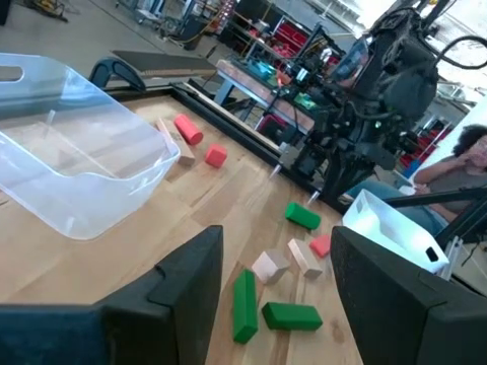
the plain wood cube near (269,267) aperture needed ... 3.6 cm
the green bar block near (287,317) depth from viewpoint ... 35.7 cm
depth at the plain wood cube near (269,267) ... 40.3 cm
